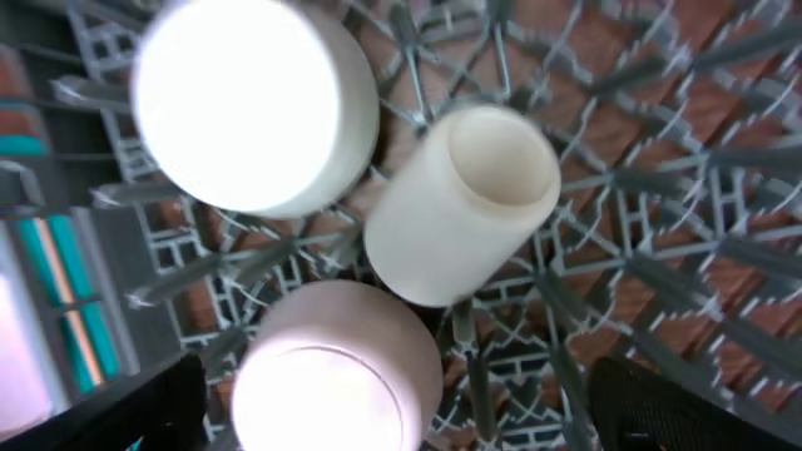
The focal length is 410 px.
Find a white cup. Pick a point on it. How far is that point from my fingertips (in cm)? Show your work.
Where the fingertips would meet: pixel (396, 372), depth ≈ 9.5 cm
White cup: pixel (255, 95), depth ≈ 17.4 cm
Forward = object depth − fingertip depth = 17.4 − 9.5 = 7.9 cm
Right of the fingertips ≈ -6.1 cm
Down from the fingertips ≈ -9.0 cm
Total distance = √(forward² + right² + down²) = √(7.9² + (-6.1)² + (-9.0)²) = 13.4 cm
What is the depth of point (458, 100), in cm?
24.2
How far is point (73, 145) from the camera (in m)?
0.243
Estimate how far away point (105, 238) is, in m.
0.244
